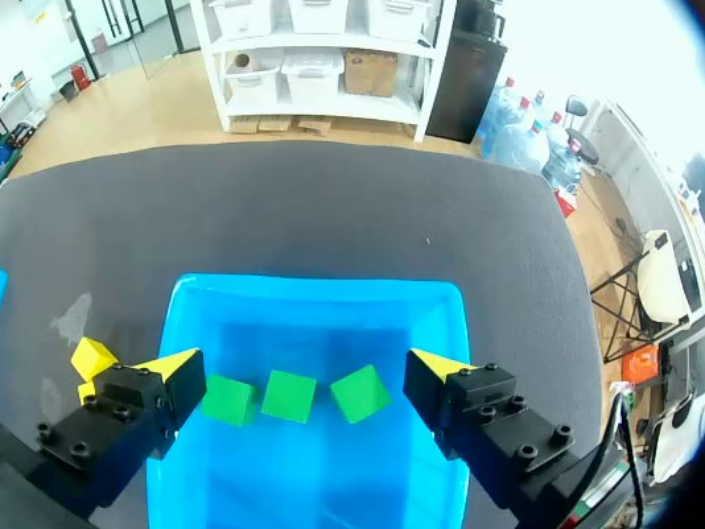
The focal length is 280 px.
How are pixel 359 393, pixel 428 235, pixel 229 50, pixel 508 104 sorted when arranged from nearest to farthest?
pixel 359 393 < pixel 428 235 < pixel 229 50 < pixel 508 104

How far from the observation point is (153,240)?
0.231 m

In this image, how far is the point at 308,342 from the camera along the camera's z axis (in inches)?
7.82

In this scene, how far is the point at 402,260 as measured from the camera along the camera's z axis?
0.803ft

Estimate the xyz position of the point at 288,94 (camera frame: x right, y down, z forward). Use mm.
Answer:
(-305, -878, 1217)

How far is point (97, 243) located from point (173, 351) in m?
0.228

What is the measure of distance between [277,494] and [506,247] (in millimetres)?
303

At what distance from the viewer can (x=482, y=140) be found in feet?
4.396

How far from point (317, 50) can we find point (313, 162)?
1324 mm

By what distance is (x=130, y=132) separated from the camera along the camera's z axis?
52.41 inches

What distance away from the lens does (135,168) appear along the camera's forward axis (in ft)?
0.905

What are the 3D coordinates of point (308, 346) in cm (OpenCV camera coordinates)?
(-3.1, 6.0, 19.7)

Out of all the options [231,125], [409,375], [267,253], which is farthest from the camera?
[231,125]

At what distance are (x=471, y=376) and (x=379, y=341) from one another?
0.123m

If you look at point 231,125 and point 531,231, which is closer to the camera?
point 531,231

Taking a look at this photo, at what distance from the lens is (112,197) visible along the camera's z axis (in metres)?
0.252

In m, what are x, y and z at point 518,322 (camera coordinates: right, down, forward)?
(0.158, 0.055, 0.227)

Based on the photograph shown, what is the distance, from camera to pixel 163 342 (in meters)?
0.124

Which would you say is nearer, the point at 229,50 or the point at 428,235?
the point at 428,235

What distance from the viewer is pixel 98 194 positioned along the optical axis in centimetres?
25.3

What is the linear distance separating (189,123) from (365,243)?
1765 mm

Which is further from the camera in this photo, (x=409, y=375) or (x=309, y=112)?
(x=309, y=112)

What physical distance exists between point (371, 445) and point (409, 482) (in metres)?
0.044
